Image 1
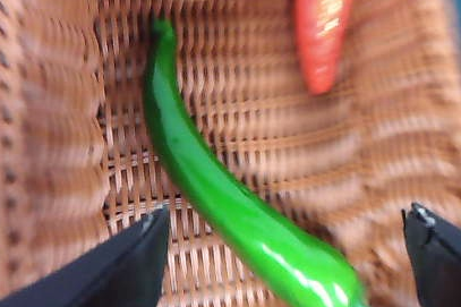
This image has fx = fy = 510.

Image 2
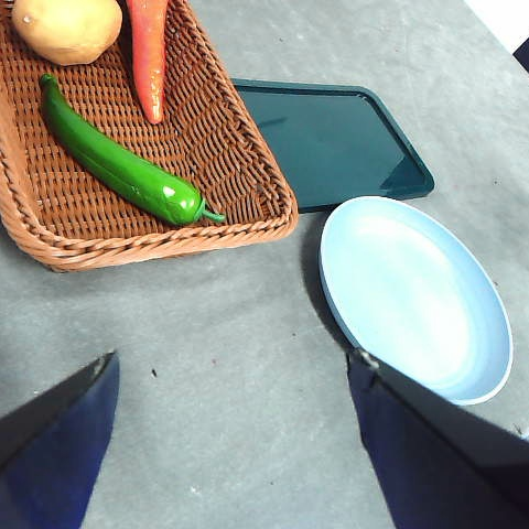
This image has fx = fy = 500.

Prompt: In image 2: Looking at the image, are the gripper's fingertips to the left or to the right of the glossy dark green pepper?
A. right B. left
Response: A. right

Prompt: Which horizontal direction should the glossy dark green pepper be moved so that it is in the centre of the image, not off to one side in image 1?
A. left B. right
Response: A. left

